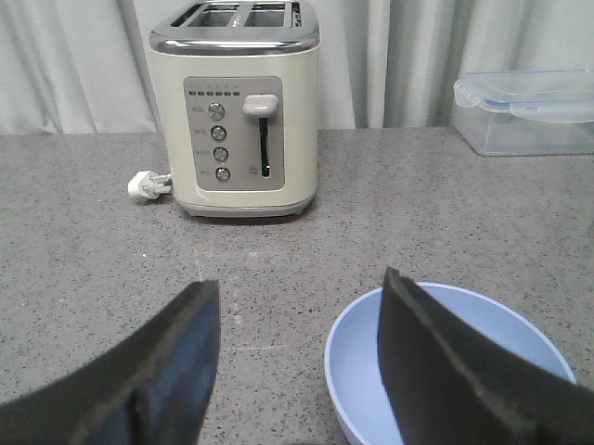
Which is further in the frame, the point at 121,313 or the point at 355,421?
the point at 121,313

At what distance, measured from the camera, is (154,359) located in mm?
77

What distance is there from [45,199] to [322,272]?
1.079 ft

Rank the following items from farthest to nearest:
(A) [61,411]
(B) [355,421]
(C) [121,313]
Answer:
1. (C) [121,313]
2. (B) [355,421]
3. (A) [61,411]

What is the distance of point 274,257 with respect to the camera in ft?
1.379

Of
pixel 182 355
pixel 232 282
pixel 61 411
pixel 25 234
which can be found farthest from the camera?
pixel 25 234

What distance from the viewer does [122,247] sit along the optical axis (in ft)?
1.429

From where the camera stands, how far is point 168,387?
8.0 centimetres

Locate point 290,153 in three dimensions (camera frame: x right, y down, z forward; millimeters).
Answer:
(-7, -45, 420)

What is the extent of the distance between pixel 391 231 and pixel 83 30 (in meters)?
0.469

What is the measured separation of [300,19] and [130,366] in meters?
0.424

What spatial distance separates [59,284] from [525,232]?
1.423 feet

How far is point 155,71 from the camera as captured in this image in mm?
391

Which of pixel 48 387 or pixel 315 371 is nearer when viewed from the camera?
pixel 48 387

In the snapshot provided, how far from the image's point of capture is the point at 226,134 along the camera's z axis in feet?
1.326

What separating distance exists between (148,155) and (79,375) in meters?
0.564

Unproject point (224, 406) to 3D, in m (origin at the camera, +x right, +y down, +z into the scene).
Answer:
(-0.047, 0.131, 0.292)

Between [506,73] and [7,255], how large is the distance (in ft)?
2.117

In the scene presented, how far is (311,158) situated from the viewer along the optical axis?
43.9 cm

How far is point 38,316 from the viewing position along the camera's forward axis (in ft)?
1.180

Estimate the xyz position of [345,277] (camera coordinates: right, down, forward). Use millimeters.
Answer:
(42, 66, 395)

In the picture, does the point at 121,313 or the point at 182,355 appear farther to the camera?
the point at 121,313

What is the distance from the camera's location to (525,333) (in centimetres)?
27.6
